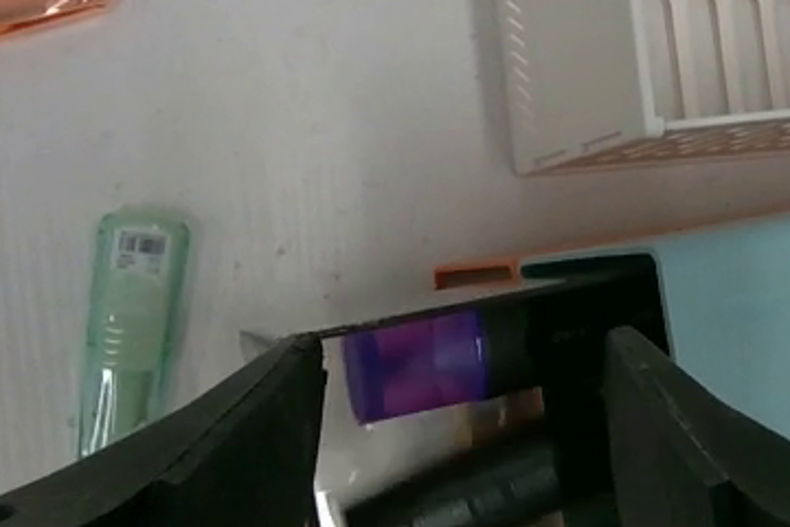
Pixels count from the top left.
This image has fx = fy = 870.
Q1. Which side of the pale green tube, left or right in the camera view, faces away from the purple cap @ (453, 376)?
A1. left

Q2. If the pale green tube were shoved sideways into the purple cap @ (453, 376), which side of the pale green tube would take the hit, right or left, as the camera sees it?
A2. right

